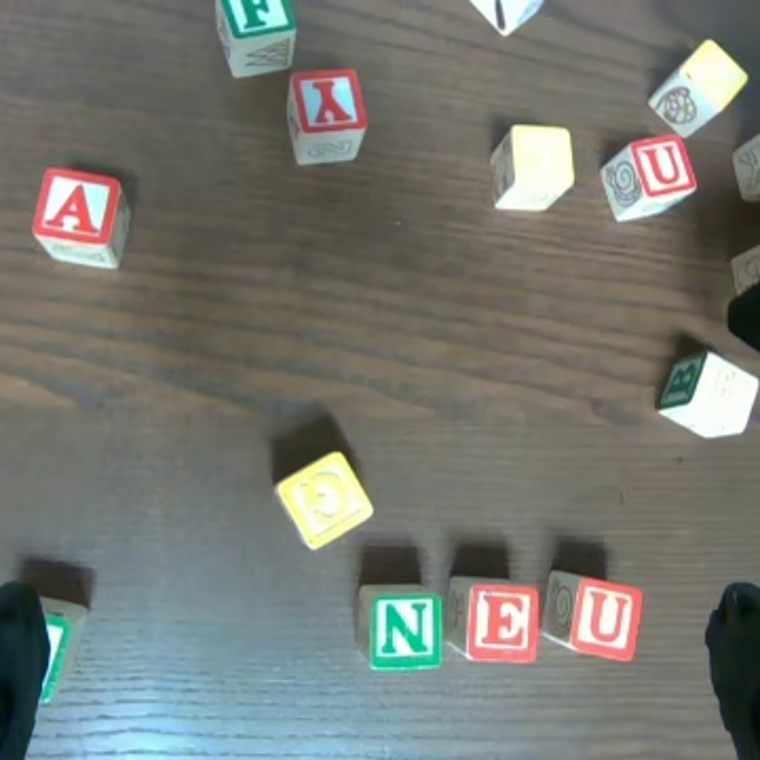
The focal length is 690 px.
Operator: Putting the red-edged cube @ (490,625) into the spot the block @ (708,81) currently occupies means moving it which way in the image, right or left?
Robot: right
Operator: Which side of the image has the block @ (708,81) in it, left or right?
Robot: right
